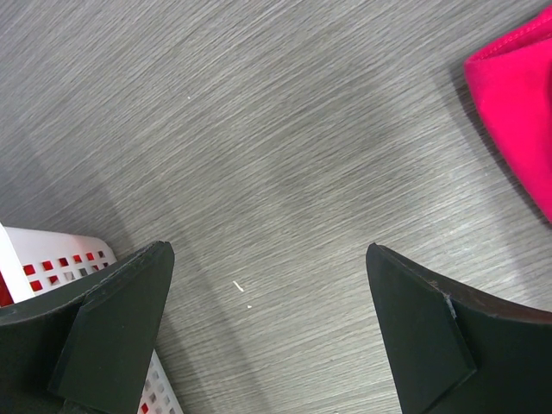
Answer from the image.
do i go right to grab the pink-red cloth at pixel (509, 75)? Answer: yes
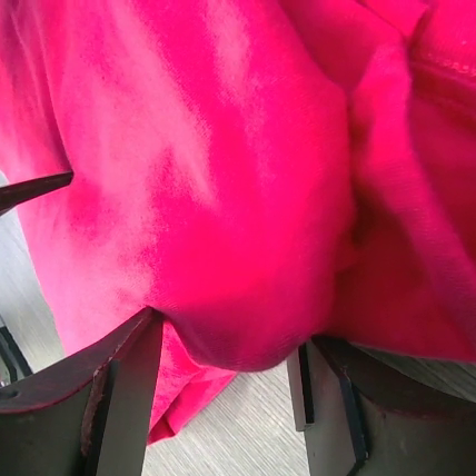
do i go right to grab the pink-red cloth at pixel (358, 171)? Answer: yes
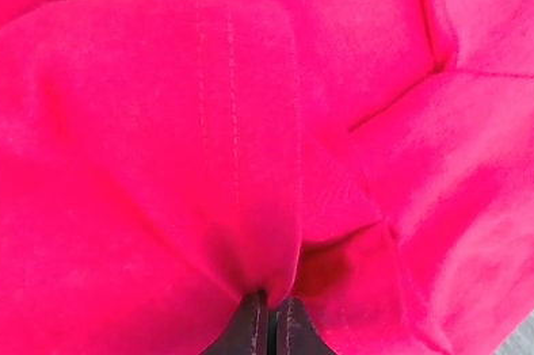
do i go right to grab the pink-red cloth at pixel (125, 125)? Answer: no
